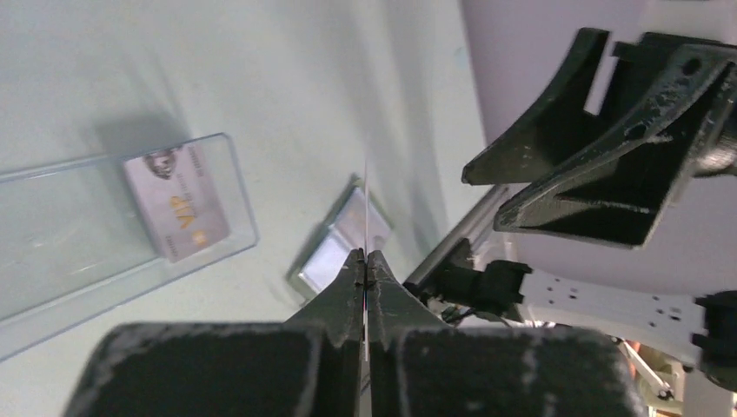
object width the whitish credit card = 5.7 centimeters
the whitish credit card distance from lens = 29.0 centimeters
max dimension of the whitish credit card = 8.5 centimeters
